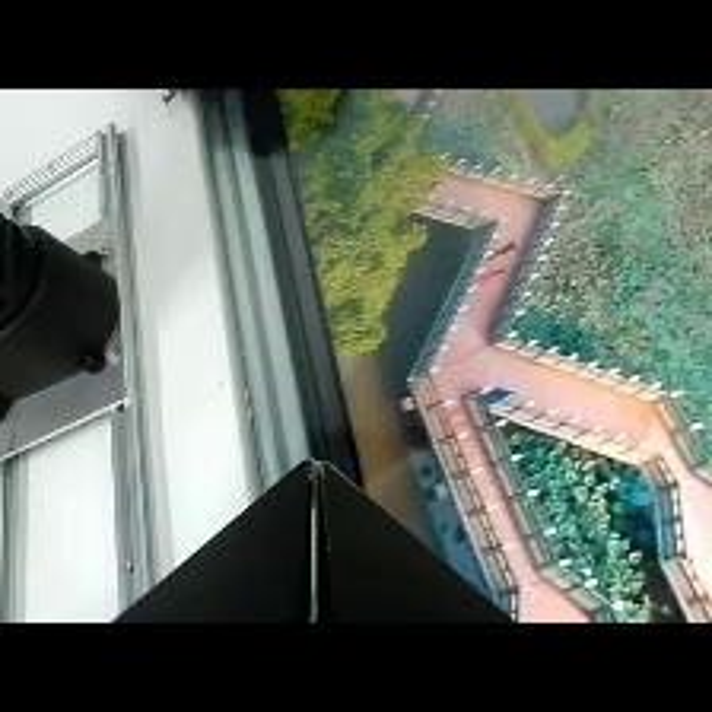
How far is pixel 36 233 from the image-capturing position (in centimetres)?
53.2

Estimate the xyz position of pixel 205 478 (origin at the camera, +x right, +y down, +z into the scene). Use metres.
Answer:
(-0.070, 0.057, 0.492)

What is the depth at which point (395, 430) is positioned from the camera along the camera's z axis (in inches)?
16.89

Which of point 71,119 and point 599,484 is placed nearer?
point 599,484

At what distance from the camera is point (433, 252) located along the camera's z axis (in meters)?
0.464

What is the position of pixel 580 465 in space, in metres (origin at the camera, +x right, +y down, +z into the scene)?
(0.136, 0.036, 0.364)

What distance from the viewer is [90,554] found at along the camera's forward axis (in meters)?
0.526

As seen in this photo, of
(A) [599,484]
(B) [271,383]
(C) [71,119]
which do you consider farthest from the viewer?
(C) [71,119]

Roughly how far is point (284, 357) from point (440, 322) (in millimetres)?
114

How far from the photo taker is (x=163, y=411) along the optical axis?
535 mm

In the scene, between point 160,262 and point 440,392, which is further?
point 160,262

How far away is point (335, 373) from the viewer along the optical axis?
0.470 m

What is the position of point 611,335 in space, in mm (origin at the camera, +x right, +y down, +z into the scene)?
(159, -31, 382)

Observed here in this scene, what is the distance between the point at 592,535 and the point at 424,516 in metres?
0.088

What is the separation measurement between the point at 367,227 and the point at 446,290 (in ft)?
0.286

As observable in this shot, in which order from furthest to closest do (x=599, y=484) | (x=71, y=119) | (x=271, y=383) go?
1. (x=71, y=119)
2. (x=271, y=383)
3. (x=599, y=484)

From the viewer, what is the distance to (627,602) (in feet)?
1.084

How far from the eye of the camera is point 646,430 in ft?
1.167

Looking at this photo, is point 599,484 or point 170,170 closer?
point 599,484

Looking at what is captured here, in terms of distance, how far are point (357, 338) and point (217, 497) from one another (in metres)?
0.139

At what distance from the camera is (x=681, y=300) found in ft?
1.220

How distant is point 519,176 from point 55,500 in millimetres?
407

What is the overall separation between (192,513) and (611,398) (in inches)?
10.65
